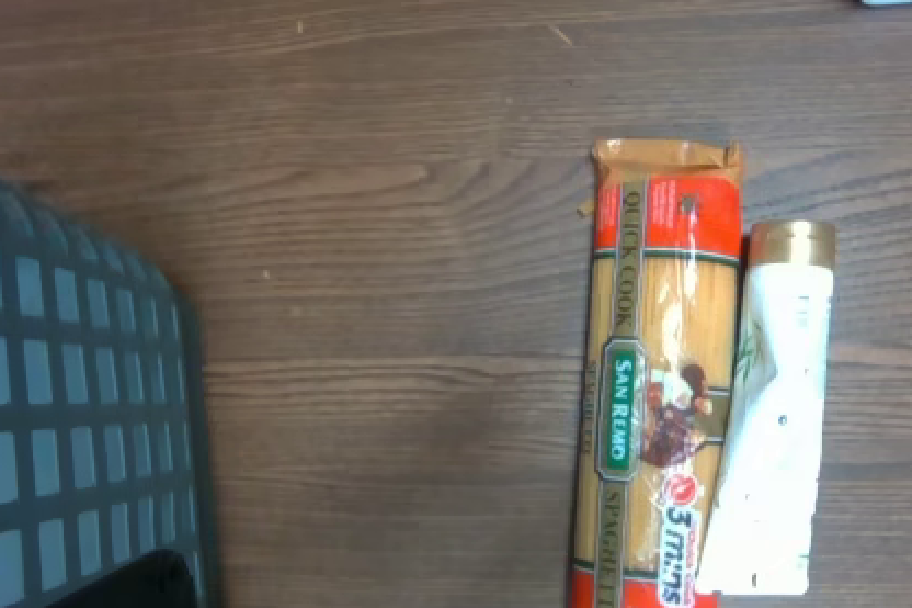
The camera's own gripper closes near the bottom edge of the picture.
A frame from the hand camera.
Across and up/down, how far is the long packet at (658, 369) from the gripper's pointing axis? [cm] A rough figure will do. 6 centimeters to the right, 12 centimeters down
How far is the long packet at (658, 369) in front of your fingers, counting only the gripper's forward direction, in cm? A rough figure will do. 28 centimeters
